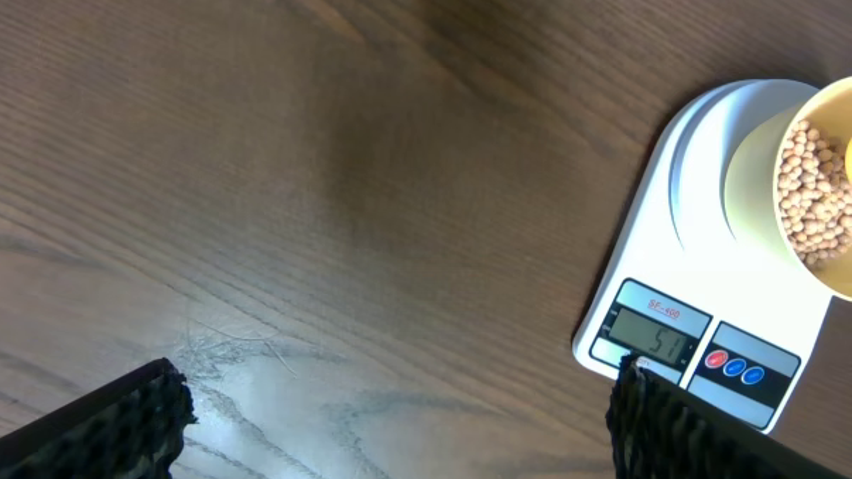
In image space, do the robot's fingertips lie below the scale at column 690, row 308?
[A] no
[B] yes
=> [B]
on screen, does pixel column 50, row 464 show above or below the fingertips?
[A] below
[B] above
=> [A]
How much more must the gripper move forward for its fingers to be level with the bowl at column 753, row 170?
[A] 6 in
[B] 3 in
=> [A]
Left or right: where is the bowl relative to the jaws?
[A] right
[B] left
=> [A]
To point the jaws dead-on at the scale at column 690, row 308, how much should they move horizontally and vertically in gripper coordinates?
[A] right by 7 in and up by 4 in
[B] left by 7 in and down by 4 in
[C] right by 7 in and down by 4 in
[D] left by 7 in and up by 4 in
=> [C]
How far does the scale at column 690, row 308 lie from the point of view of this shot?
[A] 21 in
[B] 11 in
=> [B]
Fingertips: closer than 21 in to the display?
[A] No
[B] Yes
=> [B]
